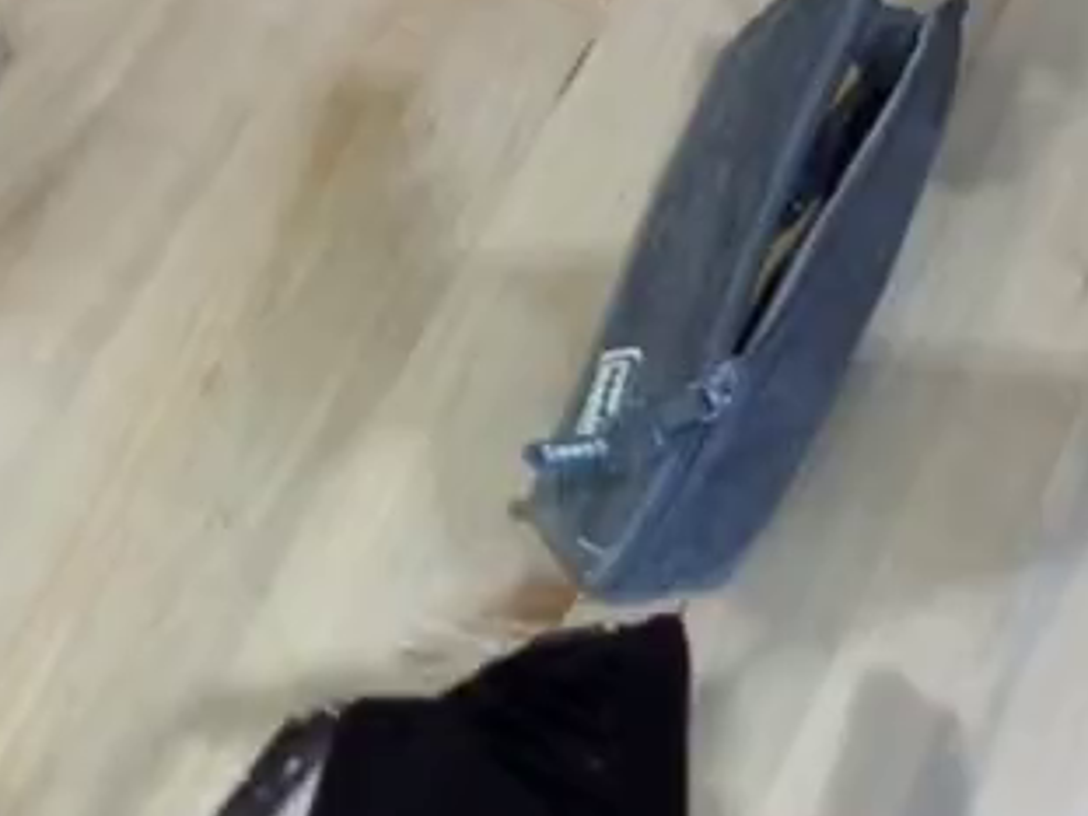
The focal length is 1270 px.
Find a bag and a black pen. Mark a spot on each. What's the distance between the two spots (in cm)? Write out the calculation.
Bag: pixel (785, 204), depth ≈ 38.1 cm
Black pen: pixel (250, 803), depth ≈ 40.8 cm
Difference in the image plane ≈ 25.0 cm
Depth difference = 40.8 − 38.1 = 2.7 cm
Total distance = √(difference in the image plane² + depth difference²) = √(25.0² + 2.7²) = 25.1 cm
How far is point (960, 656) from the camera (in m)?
0.458
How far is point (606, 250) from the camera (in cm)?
46.4
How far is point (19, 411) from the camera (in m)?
0.426
